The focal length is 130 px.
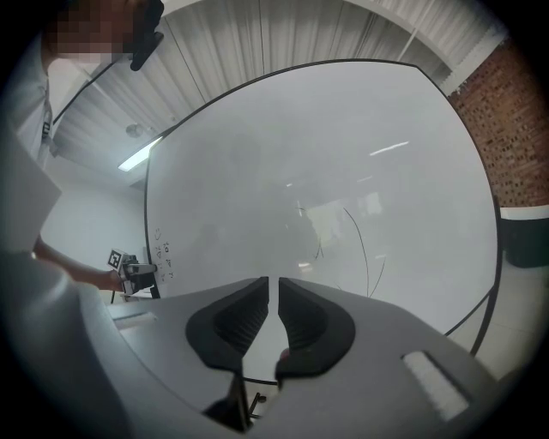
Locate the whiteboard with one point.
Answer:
(343, 171)

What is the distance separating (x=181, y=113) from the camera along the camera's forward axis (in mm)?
1117
